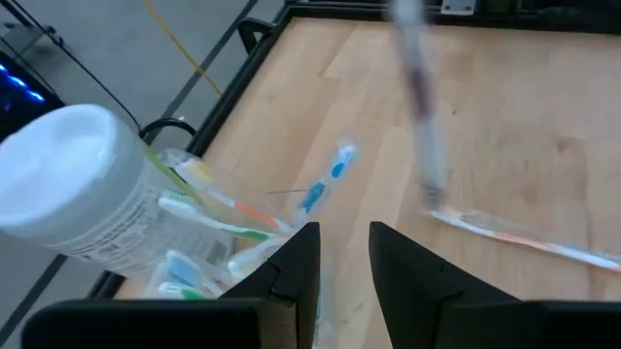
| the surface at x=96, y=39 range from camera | 2430 millimetres. |
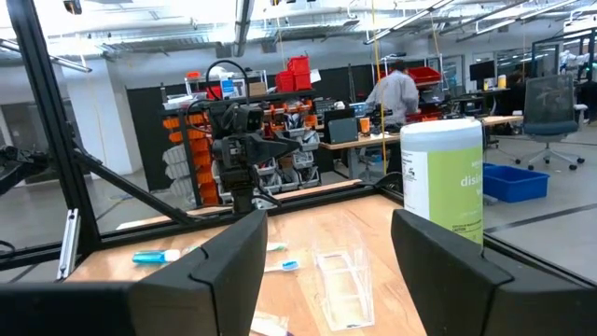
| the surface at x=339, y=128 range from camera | 2367 millimetres. |
